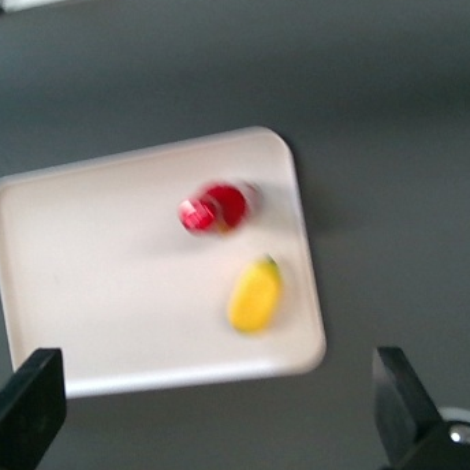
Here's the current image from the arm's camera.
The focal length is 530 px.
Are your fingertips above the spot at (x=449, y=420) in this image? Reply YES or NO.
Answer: YES
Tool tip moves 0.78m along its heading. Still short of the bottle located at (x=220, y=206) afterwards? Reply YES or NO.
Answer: NO
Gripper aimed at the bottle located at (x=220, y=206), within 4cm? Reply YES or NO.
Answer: YES
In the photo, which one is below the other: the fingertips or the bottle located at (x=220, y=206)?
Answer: the fingertips
